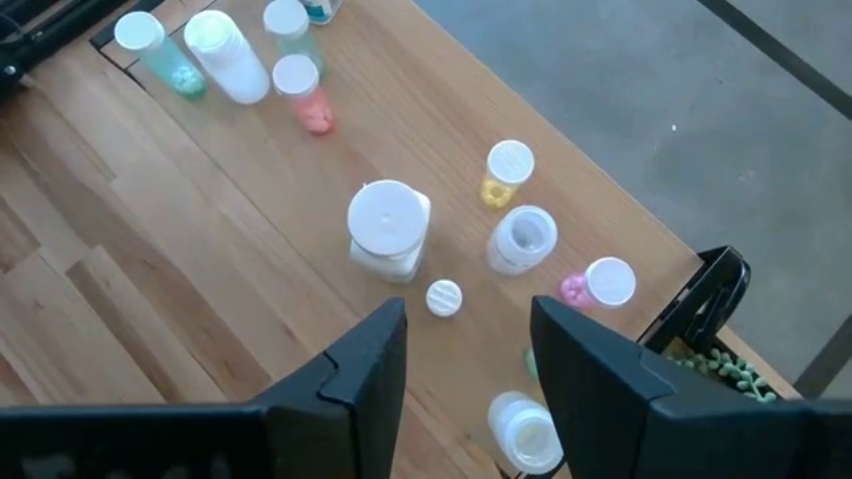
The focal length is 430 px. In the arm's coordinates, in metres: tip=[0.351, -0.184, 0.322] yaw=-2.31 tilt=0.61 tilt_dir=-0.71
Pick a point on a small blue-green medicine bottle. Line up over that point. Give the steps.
Small blue-green medicine bottle: pixel (143, 39)
Spot straight below the gripper: (457, 335)
Gap right in the picture ≈ -0.194 m
Gap up in the picture ≈ 0.176 m
Picture right, in the arm's axes = (cos(yaw), sin(yaw)) = (cos(-2.31), sin(-2.31)) = (-0.674, -0.739)
Picture up, in the arm's axes = (-sin(yaw), cos(yaw)) = (0.739, -0.674)
Move = gap right × picture right + gap up × picture up = -0.194 × (-0.674, -0.739) + 0.176 × (0.739, -0.674) = (0.261, 0.025) m
Goal = tip + move = (0.351, -0.184) + (0.261, 0.025) = (0.612, -0.159) m
Length of the move = √(0.261² + 0.025²) = 0.262 m
Lined up to begin with (within 0.02 m)? 0.262 ≥ 0.02, so no
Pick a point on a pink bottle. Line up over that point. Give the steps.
Pink bottle: pixel (294, 72)
Spot straight below the gripper: (457, 335)
Gap right in the picture ≈ -0.098 m
Gap up in the picture ≈ 0.152 m
Picture right, in the arm's axes = (cos(yaw), sin(yaw)) = (cos(-2.31), sin(-2.31)) = (-0.674, -0.739)
Picture up, in the arm's axes = (-sin(yaw), cos(yaw)) = (0.739, -0.674)
Move = gap right × picture right + gap up × picture up = -0.098 × (-0.674, -0.739) + 0.152 × (0.739, -0.674) = (0.178, -0.030) m
Goal = tip + move = (0.351, -0.184) + (0.178, -0.030) = (0.529, -0.214) m
Length of the move = √(0.178² + (-0.030)²) = 0.181 m
Lined up to begin with (within 0.02 m)? 0.181 ≥ 0.02, so no
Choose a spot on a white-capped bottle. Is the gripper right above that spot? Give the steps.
White-capped bottle: pixel (214, 39)
Spot straight below the gripper: (457, 335)
Gap right in the picture ≈ -0.148 m
Gap up in the picture ≈ 0.175 m
Picture right, in the arm's axes = (cos(yaw), sin(yaw)) = (cos(-2.31), sin(-2.31)) = (-0.674, -0.739)
Picture up, in the arm's axes = (-sin(yaw), cos(yaw)) = (0.739, -0.674)
Move = gap right × picture right + gap up × picture up = -0.148 × (-0.674, -0.739) + 0.175 × (0.739, -0.674) = (0.229, -0.009) m
Goal = tip + move = (0.351, -0.184) + (0.229, -0.009) = (0.580, -0.193) m
Length of the move = √(0.229² + (-0.009)²) = 0.229 m
Lined up (within 0.02 m)? 0.229 ≥ 0.02, so no
